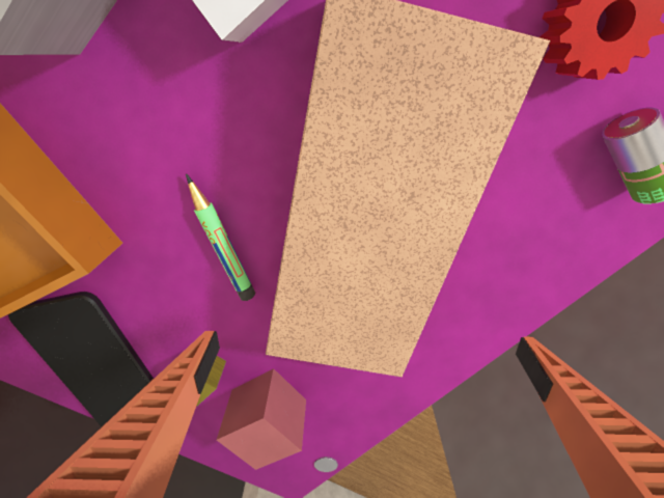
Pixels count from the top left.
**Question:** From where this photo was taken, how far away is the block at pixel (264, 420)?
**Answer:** 10.7 in

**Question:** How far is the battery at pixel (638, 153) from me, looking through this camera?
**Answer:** 7.7 in

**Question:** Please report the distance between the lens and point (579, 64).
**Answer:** 7.1 in

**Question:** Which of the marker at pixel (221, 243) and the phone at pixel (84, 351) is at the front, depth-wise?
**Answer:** The marker

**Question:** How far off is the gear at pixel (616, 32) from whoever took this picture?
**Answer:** 7.0 in

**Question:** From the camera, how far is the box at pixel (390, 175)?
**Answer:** 7.1 in

